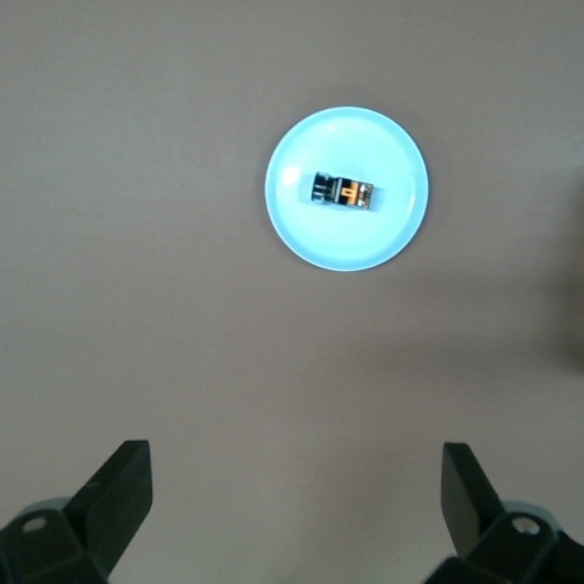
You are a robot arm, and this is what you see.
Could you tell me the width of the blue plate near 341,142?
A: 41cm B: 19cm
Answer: B
